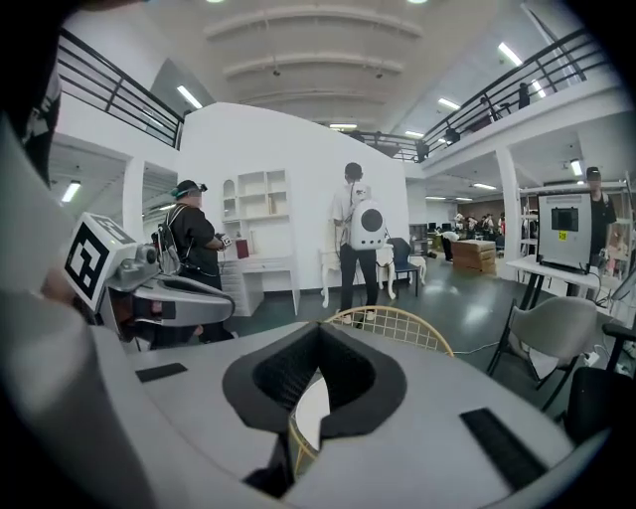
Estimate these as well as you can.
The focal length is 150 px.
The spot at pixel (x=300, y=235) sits 2.14 metres from the camera.
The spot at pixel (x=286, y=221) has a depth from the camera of 2.11 metres.
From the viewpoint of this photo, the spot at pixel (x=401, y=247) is 2.07 metres away.
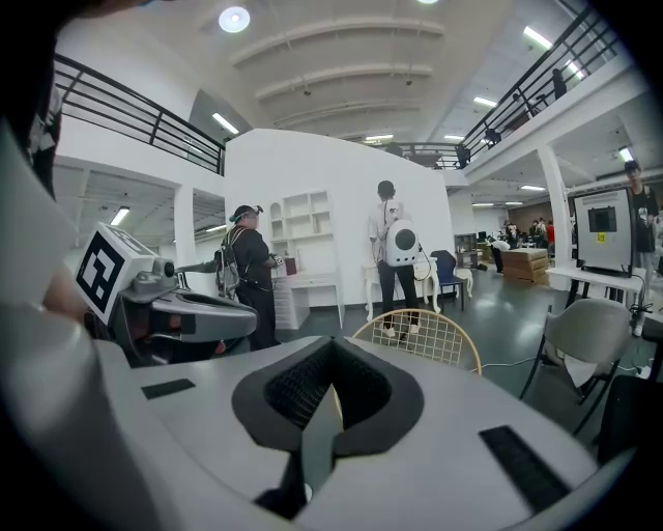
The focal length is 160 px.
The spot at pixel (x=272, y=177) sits 2.34 metres from the camera.
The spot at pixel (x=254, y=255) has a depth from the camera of 1.32 metres.
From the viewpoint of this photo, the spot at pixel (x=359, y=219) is 2.23 metres away.
